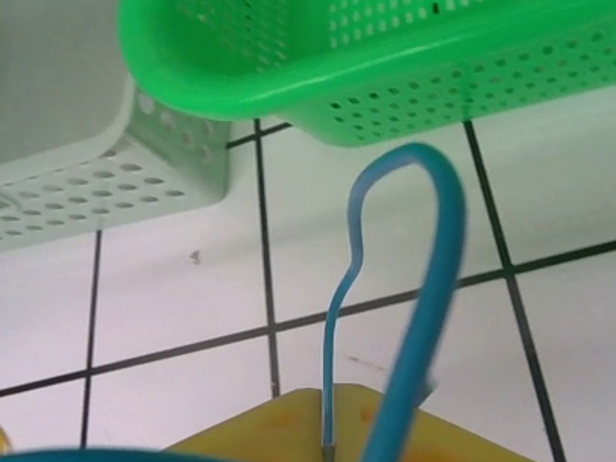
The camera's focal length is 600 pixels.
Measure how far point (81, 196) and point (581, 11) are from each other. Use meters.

0.220

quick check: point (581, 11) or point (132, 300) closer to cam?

point (581, 11)

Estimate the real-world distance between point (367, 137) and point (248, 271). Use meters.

0.081

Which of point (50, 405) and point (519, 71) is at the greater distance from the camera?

point (50, 405)

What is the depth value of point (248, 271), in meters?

0.273

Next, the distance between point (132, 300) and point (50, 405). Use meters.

0.063

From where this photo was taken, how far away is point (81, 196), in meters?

0.275

